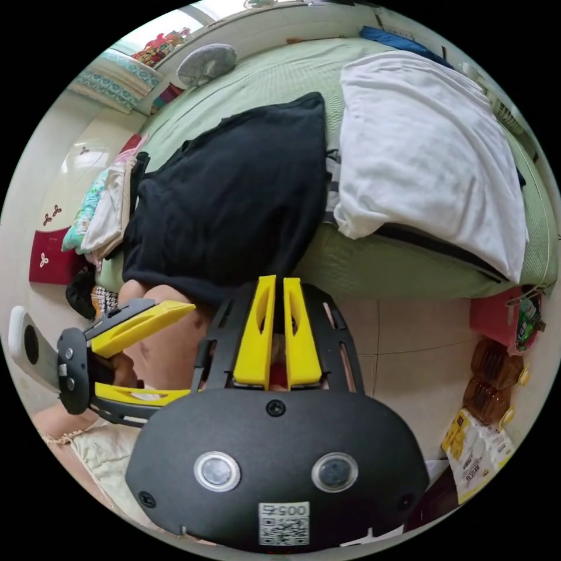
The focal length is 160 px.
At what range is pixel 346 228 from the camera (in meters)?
0.14

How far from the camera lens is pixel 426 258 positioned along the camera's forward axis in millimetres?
131

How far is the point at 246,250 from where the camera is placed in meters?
0.19

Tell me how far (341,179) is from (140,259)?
424 millimetres

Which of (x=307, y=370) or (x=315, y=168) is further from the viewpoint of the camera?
(x=315, y=168)

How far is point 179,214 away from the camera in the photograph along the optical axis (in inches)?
9.33

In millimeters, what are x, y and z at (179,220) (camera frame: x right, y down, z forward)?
(-177, -107, 236)

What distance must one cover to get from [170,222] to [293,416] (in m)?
0.33

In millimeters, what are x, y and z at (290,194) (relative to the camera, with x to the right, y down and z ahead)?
(9, -94, 160)

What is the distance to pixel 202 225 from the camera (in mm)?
214

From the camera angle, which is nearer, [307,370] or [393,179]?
[307,370]

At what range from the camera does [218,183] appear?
0.653ft

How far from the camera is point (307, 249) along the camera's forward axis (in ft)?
0.57

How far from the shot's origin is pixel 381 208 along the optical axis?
10.8cm

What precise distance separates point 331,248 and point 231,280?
139 millimetres

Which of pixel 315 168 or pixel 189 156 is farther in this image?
pixel 189 156

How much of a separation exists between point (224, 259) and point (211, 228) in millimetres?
48

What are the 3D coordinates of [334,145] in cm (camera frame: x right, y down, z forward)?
(6.0, -15.6, 14.2)

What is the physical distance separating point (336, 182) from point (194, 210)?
209mm

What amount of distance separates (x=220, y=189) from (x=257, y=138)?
95 mm

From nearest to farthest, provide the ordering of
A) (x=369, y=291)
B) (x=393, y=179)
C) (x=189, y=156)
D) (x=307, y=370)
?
(x=307, y=370) → (x=393, y=179) → (x=369, y=291) → (x=189, y=156)

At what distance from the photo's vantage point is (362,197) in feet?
0.38

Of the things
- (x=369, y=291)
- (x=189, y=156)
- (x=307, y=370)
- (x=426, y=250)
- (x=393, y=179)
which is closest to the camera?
(x=307, y=370)
